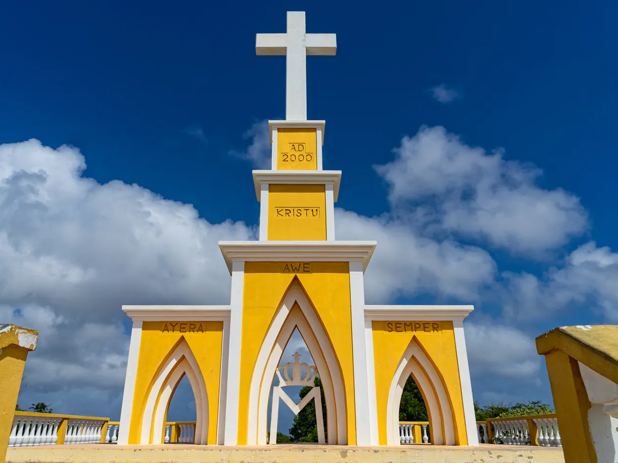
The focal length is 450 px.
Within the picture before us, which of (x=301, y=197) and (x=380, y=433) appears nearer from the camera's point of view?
(x=380, y=433)

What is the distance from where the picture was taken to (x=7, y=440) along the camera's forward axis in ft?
9.38

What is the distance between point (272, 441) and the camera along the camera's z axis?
10297 mm

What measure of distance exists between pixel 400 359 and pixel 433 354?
2.58ft

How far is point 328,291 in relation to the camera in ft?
33.3

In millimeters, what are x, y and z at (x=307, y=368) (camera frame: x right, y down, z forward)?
(-53, 3325, 10918)

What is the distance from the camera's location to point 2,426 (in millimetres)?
2787

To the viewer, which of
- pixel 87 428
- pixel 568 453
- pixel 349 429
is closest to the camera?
pixel 568 453

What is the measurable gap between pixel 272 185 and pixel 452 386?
6399 millimetres

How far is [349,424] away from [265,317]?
280 centimetres

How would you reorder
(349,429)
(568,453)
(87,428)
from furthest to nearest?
(87,428), (349,429), (568,453)

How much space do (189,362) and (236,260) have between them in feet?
8.20

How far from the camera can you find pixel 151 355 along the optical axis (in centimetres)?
992

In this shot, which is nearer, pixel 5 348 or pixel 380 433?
pixel 5 348

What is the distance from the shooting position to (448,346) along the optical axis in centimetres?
1032

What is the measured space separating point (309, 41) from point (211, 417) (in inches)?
426

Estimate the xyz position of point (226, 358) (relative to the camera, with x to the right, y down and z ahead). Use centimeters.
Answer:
(-181, 278, 976)

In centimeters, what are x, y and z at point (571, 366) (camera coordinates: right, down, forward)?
(152, 78, 266)

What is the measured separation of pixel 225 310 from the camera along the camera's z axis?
998cm

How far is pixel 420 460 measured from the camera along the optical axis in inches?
254

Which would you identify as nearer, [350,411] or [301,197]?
[350,411]

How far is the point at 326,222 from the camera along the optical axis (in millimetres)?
11240

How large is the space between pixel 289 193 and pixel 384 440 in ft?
20.2
